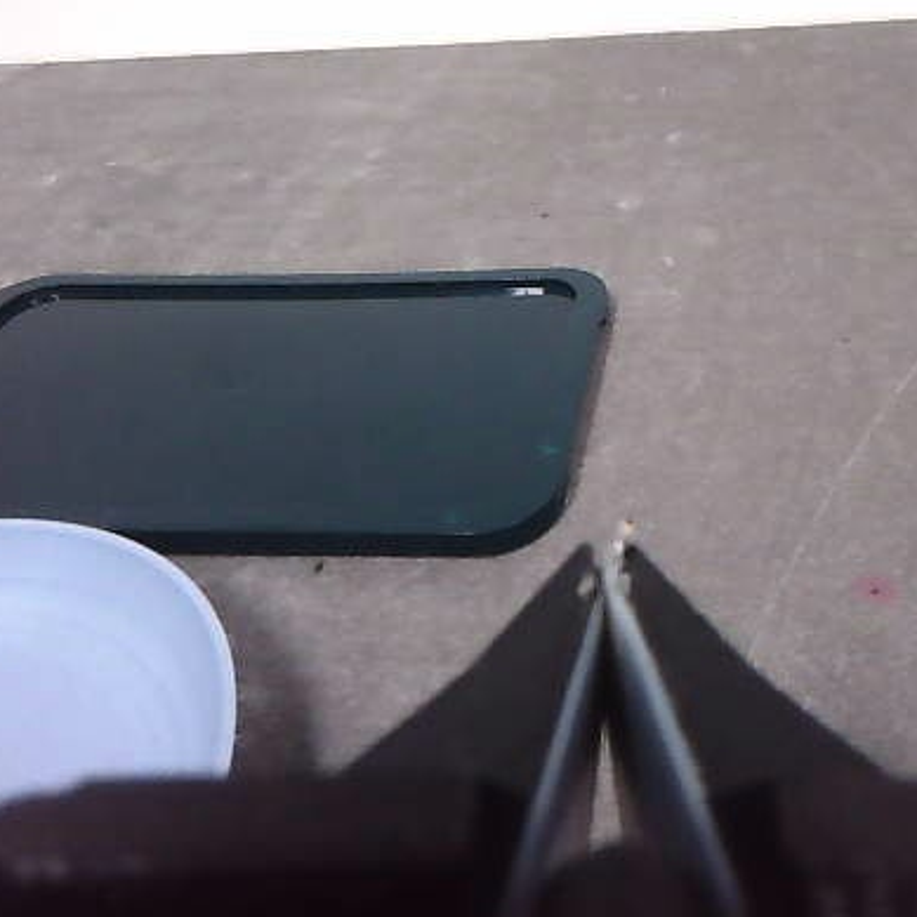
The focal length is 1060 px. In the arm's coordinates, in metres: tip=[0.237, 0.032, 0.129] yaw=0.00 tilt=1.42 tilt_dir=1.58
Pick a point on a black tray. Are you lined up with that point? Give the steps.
Black tray: at (234, 416)
Where the gripper would land if lowered vertically: below the picture
Gap right in the picture ≈ -0.135 m
Gap up in the picture ≈ 0.224 m
Picture right, in the arm's axes = (cos(yaw), sin(yaw)) = (cos(0.00), sin(0.00)) = (1.000, 0.000)
Picture up, in the arm's axes = (-sin(yaw), cos(yaw)) = (0.000, 1.000)
Move = gap right × picture right + gap up × picture up = -0.135 × (1.000, 0.000) + 0.224 × (0.000, 1.000) = (-0.135, 0.224) m
New position = tip + move = (0.237, 0.032) + (-0.135, 0.224) = (0.102, 0.256) m
Length of the move = √((-0.135)² + 0.224²) = 0.262 m
Lined up (within 0.02 m)? 0.262 ≥ 0.02, so no
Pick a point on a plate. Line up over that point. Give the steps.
Plate: at (17, 654)
Where the gripper would land if lowered vertically: below the picture
Gap right in the picture ≈ -0.168 m
Gap up in the picture ≈ 0.125 m
Picture right, in the arm's axes = (cos(yaw), sin(yaw)) = (cos(0.00), sin(0.00)) = (1.000, 0.000)
Picture up, in the arm's axes = (-sin(yaw), cos(yaw)) = (0.000, 1.000)
Move = gap right × picture right + gap up × picture up = -0.168 × (1.000, 0.000) + 0.125 × (0.000, 1.000) = (-0.168, 0.125) m
New position = tip + move = (0.237, 0.032) + (-0.168, 0.125) = (0.069, 0.157) m
Length of the move = √((-0.168)² + 0.125²) = 0.209 m
Lined up to begin with (within 0.02 m)? 0.209 ≥ 0.02, so no
